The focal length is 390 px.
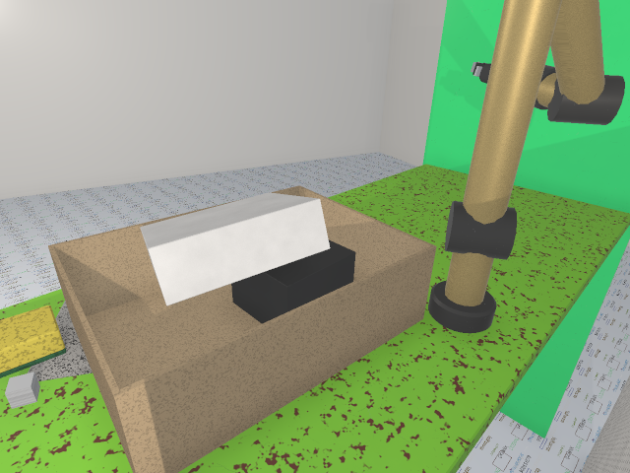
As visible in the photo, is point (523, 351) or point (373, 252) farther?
point (373, 252)

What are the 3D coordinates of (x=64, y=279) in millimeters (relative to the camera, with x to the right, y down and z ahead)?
(-274, 47, 429)

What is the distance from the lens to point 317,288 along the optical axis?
0.52 metres

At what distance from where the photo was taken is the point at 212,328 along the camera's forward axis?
21.21 inches

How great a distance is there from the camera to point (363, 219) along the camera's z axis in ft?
2.00

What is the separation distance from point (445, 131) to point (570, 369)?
81.7 cm

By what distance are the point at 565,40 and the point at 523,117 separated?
0.13 metres

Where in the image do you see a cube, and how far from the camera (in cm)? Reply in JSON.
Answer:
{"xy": [23, 390], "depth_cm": 41.8}

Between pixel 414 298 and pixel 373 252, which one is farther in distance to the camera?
pixel 373 252

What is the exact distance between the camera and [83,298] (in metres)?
0.54

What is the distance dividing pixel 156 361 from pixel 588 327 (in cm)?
116.3

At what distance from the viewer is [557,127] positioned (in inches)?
40.18

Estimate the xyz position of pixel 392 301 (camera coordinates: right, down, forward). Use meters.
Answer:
(0.098, 0.082, 0.497)

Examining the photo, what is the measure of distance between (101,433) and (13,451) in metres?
0.08

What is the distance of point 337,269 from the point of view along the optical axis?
54.0 centimetres

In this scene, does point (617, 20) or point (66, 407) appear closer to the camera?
point (66, 407)

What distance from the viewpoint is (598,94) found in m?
0.55

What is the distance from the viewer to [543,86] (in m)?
0.63

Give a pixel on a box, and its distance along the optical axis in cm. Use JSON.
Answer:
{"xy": [232, 242], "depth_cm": 40.9}
